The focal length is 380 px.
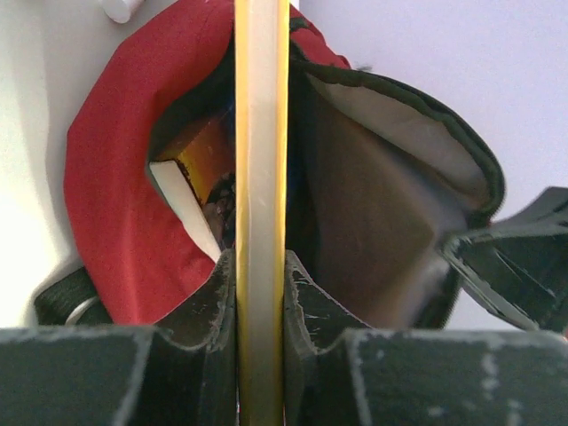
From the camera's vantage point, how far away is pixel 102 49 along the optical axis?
0.798 ft

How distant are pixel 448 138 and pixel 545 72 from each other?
49.3 centimetres

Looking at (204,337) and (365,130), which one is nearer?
(204,337)

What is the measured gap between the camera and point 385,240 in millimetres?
256

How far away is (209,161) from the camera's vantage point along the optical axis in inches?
12.10

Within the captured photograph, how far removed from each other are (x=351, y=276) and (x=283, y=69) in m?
0.21

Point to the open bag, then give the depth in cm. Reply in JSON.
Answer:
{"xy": [109, 196], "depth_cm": 20.6}

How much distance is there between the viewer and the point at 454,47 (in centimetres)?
61.3

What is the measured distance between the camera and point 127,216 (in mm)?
207

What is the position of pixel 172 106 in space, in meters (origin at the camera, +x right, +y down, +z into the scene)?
(-0.068, -0.065, 0.229)

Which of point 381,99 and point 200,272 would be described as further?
point 200,272

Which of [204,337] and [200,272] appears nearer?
[204,337]

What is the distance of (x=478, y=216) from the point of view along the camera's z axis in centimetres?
23.2

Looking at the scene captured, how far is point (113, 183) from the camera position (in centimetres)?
20.5

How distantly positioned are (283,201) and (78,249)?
6.83 inches

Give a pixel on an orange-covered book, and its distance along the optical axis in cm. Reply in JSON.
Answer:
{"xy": [189, 160], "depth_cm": 28.2}

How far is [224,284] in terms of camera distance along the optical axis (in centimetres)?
10.6

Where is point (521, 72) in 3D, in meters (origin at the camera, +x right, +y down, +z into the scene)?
(0.359, -0.213, 0.591)

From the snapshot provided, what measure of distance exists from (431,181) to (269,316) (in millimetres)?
181
